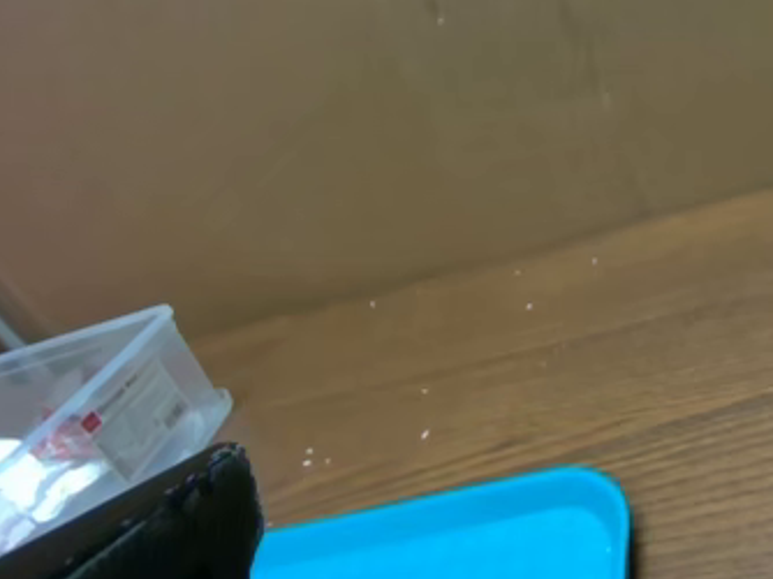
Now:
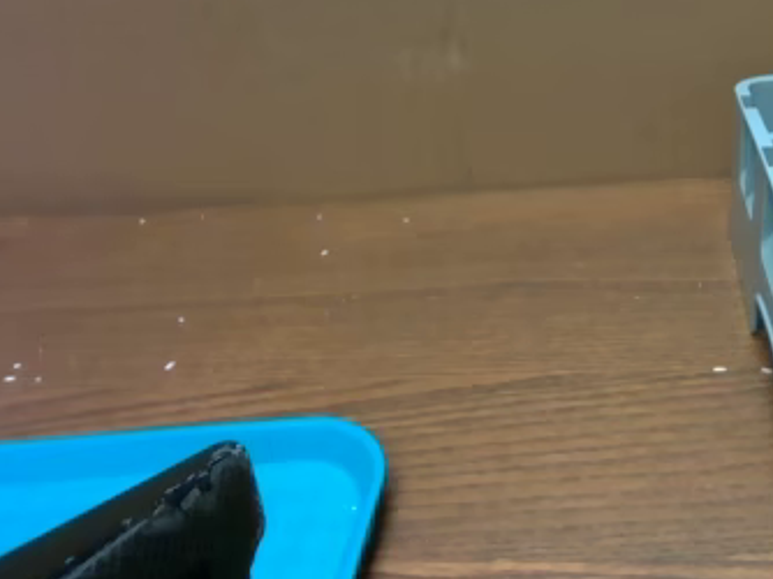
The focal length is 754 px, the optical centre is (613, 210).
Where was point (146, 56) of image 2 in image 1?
[347, 163]
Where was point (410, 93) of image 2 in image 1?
[573, 143]
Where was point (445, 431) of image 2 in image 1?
[674, 464]
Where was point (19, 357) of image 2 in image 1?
[309, 443]
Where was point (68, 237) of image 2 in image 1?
[319, 330]
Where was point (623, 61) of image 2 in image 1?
[767, 64]
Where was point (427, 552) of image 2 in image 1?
out of view
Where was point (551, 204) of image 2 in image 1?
[726, 218]
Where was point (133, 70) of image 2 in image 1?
[338, 177]
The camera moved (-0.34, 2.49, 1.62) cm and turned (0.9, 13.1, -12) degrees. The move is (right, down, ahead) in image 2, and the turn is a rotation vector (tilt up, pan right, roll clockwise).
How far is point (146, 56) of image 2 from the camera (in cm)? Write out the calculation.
In image 1: (347, 163)
Lens distortion: small
Corrected for the turn = (347, 163) rotated by (-0.9, -13.1, 12) degrees = (151, 90)
Disparity in y = 90 - 56 = 34 px
Pixels from centre = 90 - 210 = -120 px
Depth = (focal length × move down - pixels from centre × move ahead) / disparity = (754 × 2.49 - (-120) × 1.62) / 34 = (1877.46 - (-194.4)) / 34 = 2071.86 / 34 = 60.9 cm
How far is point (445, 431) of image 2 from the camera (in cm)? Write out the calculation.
In image 1: (674, 464)
Lens distortion: small
Corrected for the turn = (674, 464) rotated by (-0.9, -13.1, 12) degrees = (445, 470)
Disparity in y = 470 - 431 = 39 px
Pixels from centre = 470 - 210 = 260 px
Depth = (focal length × move down - pixels from centre × move ahead) / disparity = (754 × 2.49 - 260 × 1.62) / 39 = (1877.46 - 421.2) / 39 = 1456.26 / 39 = 37.3 cm
